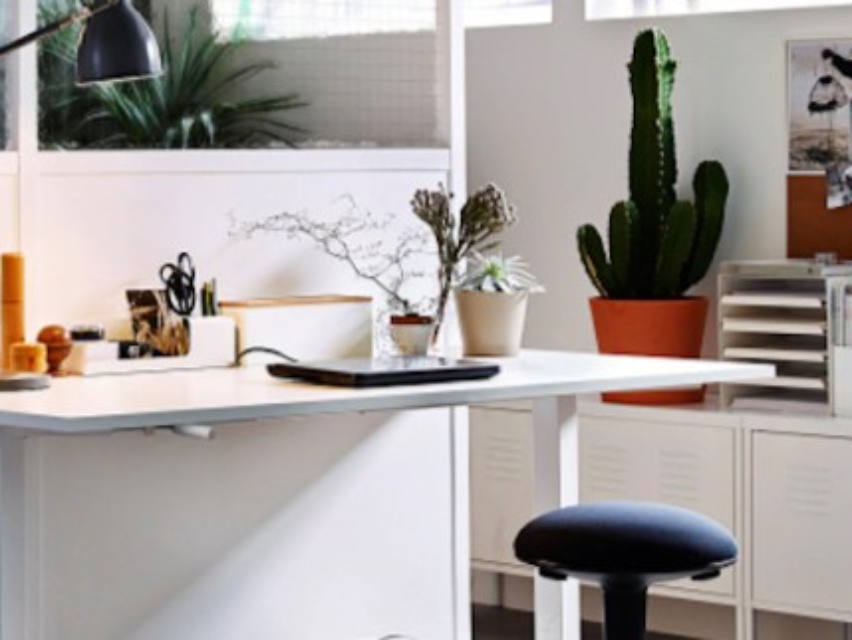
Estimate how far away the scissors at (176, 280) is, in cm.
526.6
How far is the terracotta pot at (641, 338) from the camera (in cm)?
701.2
